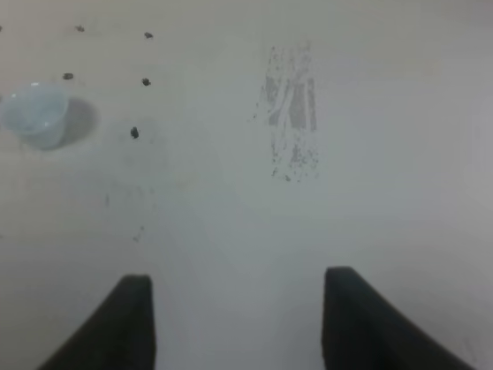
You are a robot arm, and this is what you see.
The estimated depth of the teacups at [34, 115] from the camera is 46.8 centimetres.
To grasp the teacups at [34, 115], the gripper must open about 5.2 centimetres.
